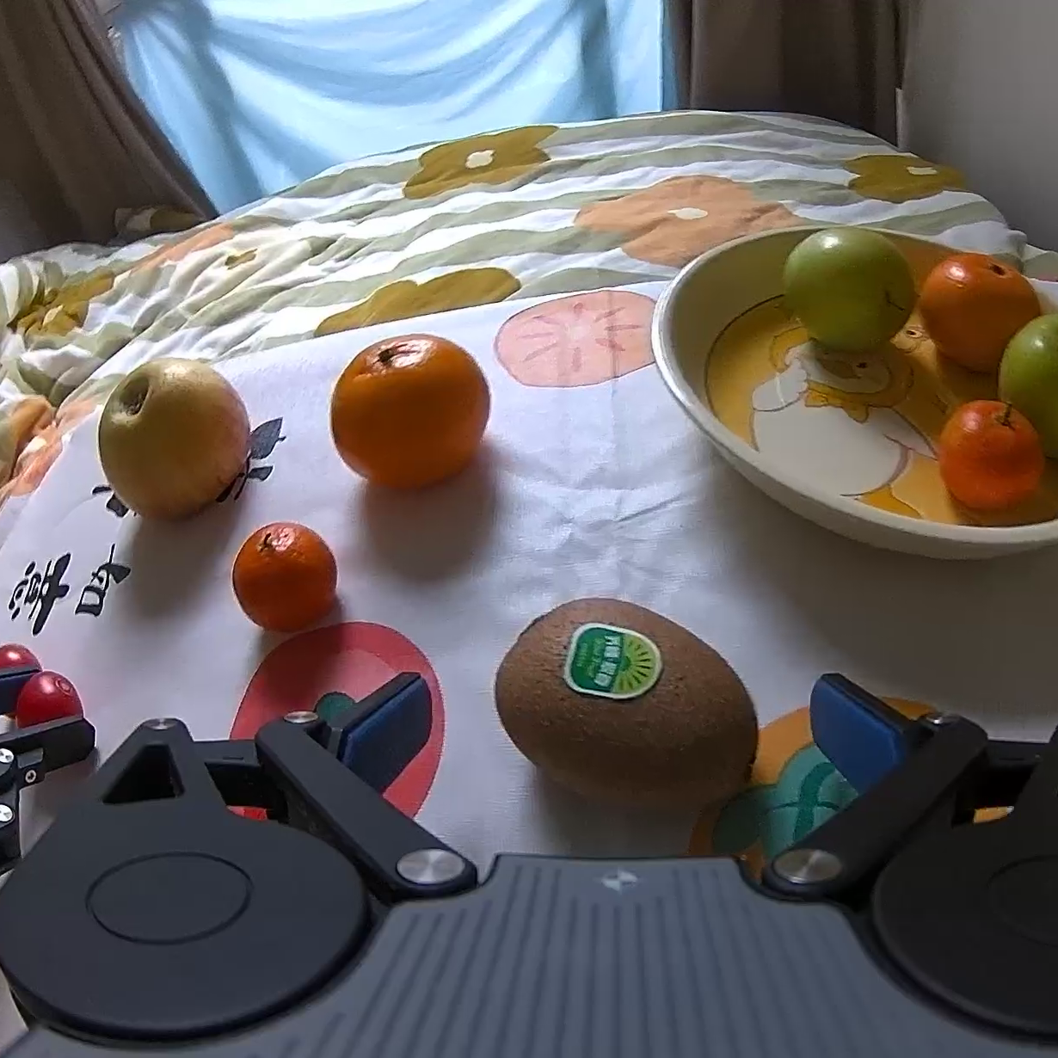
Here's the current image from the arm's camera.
Drawing a vertical divider line midway between the yellow apple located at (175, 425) and the brown kiwi, which side of it is the brown kiwi on, right or left? right
Which way would you flick the brown kiwi, left or right from the camera's view, to shrink its gap to the yellow apple? left
Suppose a depth sensor's output is colored so far things are bright and near things are dark. Which of the yellow apple or the brown kiwi shows up brighter? the yellow apple
If the camera faces along -z, as in OpenGL, which would have the larger z coordinate, the brown kiwi or the yellow apple? the brown kiwi
